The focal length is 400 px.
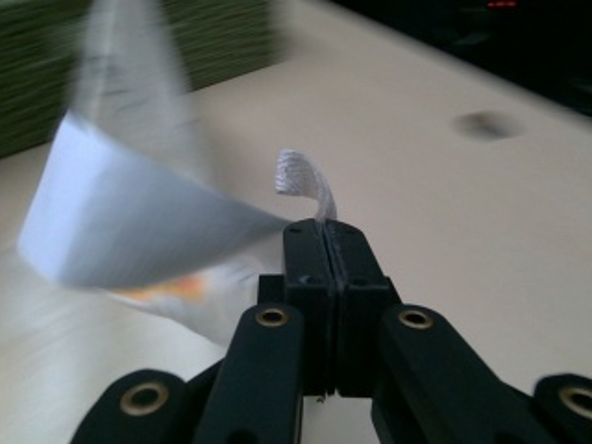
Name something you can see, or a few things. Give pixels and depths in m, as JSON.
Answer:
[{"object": "blurred towel", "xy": [128, 230], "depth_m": 0.111}]

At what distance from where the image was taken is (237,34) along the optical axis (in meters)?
0.42

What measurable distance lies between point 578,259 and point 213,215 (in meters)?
0.28

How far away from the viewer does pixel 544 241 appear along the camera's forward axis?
302 millimetres

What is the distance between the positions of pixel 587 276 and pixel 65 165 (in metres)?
0.32

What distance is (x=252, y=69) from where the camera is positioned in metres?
0.46

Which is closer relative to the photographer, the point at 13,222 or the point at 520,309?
the point at 520,309

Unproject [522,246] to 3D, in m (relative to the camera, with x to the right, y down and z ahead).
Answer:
(0.164, 0.018, 0.298)

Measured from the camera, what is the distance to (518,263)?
28.8cm

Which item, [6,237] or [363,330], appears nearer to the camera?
[363,330]

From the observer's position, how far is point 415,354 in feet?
0.20

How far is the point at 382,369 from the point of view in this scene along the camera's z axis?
0.232ft

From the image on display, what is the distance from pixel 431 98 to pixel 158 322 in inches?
13.96

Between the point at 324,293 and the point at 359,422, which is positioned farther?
the point at 359,422

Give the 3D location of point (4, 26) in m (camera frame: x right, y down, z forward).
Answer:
(-0.225, -0.151, 0.298)

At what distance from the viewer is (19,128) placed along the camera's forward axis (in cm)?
34.4

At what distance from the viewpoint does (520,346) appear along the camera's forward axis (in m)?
0.24

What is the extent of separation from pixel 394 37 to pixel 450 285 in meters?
0.39
